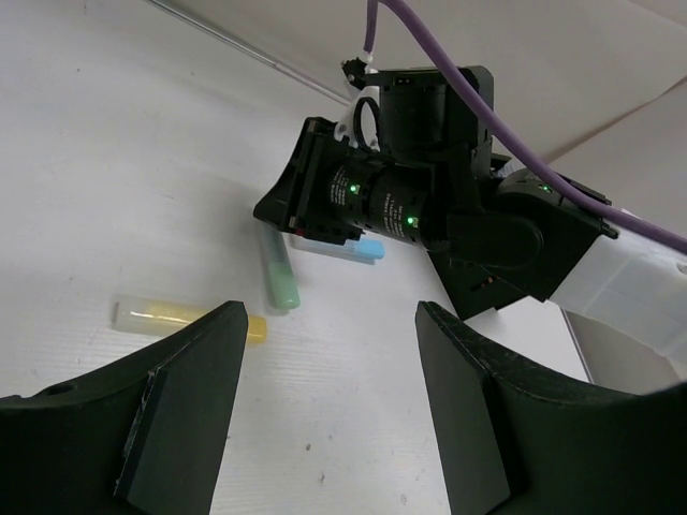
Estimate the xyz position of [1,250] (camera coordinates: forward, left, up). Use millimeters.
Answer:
(280, 232, 9)

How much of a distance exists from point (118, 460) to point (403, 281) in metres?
0.47

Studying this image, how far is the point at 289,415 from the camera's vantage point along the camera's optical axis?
0.35m

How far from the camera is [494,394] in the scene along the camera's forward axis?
7.3cm

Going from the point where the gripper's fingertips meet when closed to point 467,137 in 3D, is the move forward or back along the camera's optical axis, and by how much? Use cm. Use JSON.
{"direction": "forward", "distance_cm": 9.7}

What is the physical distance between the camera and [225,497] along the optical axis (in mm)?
291

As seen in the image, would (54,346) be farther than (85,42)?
No

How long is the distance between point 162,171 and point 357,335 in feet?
0.81

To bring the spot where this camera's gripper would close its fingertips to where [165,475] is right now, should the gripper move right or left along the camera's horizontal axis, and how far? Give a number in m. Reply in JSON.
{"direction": "left", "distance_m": 0.031}

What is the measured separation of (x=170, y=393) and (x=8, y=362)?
0.24m

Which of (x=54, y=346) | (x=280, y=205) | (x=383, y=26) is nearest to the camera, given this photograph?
(x=54, y=346)

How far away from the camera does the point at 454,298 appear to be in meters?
0.56

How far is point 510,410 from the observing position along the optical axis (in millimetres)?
64

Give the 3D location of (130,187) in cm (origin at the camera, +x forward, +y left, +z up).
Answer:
(35.9, 18.6, 6.6)

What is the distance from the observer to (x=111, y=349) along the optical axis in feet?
0.95

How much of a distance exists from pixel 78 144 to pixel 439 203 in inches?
11.89

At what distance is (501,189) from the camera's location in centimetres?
24.9

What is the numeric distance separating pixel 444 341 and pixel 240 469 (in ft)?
0.85

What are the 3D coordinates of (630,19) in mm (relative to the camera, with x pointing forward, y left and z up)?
(613, -419, 360)

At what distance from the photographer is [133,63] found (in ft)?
1.40

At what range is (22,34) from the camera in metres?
0.37

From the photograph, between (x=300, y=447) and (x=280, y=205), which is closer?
(x=300, y=447)

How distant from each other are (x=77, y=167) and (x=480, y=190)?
1.030 feet

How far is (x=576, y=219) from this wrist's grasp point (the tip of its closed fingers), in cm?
15.8

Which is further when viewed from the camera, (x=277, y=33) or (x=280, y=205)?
(x=277, y=33)

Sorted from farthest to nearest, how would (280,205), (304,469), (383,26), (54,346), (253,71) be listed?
(383,26), (253,71), (280,205), (304,469), (54,346)

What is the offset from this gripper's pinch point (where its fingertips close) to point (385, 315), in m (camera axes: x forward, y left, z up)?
(0.327, -0.050, -0.043)
